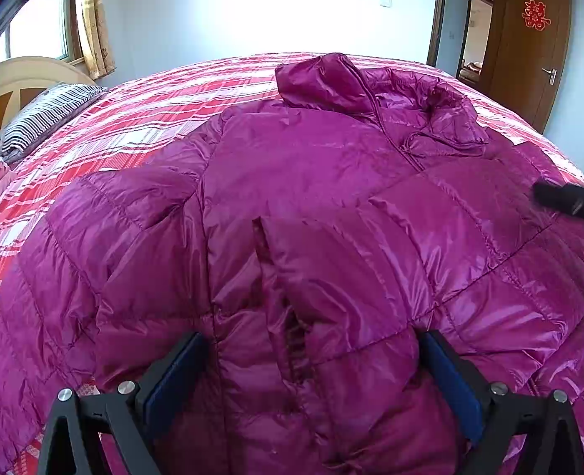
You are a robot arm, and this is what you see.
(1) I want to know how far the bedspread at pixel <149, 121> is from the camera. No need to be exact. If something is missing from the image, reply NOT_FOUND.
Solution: 0.32 metres
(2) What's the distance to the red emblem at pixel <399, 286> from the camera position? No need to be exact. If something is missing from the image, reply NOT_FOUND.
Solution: NOT_FOUND
